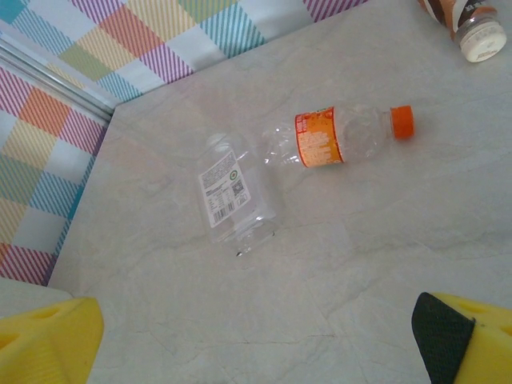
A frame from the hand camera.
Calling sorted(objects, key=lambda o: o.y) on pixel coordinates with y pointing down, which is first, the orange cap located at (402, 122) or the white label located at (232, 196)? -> the orange cap
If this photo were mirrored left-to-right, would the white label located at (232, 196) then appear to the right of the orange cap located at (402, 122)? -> yes
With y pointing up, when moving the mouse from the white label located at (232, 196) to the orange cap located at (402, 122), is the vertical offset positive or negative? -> positive
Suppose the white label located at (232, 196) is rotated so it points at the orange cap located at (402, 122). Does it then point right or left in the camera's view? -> right
